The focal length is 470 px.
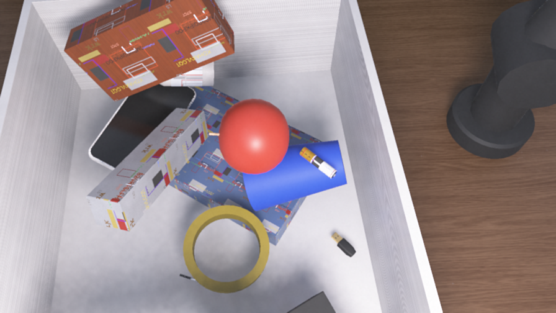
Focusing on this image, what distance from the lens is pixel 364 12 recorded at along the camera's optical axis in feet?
2.62

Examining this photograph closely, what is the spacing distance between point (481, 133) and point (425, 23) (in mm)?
248

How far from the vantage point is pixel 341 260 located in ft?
1.88

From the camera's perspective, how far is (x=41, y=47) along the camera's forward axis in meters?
0.58

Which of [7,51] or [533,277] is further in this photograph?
[7,51]

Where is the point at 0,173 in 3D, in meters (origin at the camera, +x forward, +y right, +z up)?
(0.461, -0.273, -0.017)

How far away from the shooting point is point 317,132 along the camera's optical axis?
0.67 m

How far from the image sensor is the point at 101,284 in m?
0.56

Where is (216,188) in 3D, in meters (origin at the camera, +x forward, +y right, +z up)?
(0.585, -0.076, -0.040)

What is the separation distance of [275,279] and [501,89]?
345mm

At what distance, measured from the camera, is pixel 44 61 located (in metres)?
0.59

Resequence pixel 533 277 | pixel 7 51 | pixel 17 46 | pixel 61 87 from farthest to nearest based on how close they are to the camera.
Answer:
pixel 7 51 → pixel 61 87 → pixel 533 277 → pixel 17 46

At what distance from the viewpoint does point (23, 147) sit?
0.51 m

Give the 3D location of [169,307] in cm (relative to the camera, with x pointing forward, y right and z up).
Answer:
(54.5, -12.6, -17.5)

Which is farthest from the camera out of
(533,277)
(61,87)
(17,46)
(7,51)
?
(7,51)

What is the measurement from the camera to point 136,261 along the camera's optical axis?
1.880 ft

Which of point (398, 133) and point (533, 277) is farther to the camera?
point (398, 133)

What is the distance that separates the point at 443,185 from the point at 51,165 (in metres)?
0.51

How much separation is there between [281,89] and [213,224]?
0.23 meters

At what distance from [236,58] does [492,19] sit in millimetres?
444

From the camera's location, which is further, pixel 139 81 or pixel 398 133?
pixel 398 133

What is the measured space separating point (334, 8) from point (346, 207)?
0.865 ft

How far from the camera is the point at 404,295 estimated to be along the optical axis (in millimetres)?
449
